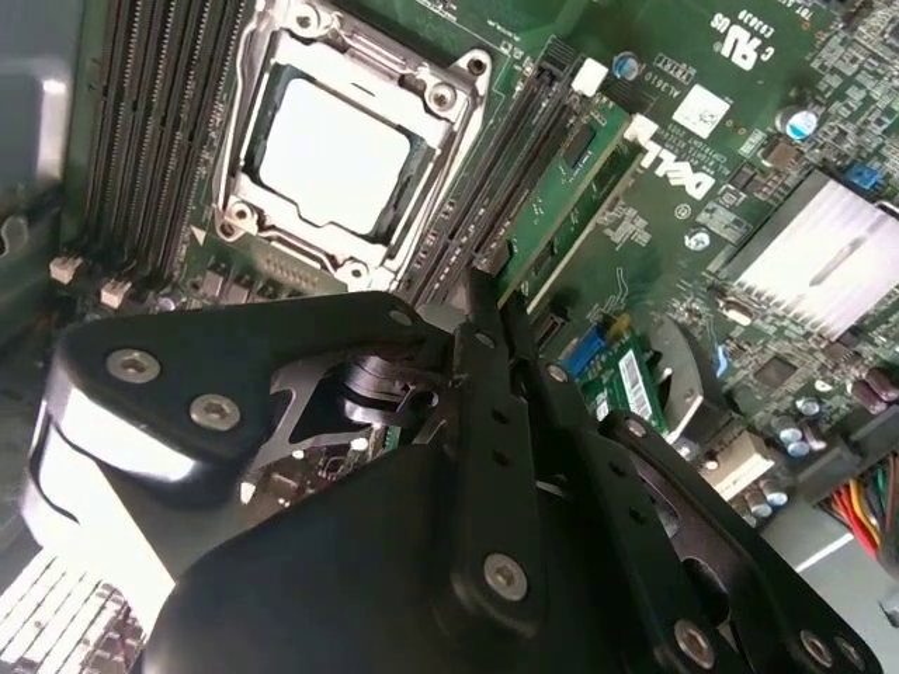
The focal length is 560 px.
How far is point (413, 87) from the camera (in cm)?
17.3
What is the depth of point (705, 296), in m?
0.201
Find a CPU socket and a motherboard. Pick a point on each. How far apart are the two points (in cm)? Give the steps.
CPU socket: pixel (360, 129), depth ≈ 17.8 cm
Motherboard: pixel (666, 169), depth ≈ 18.0 cm
Offset in the image plane ≈ 10.0 cm
Depth offset = 18.0 - 17.8 = 0.2 cm
Distance = √(offset in the image plane² + depth offset²) = √(10.0² + 0.2²) = 10.0 cm
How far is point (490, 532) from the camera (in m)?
0.071
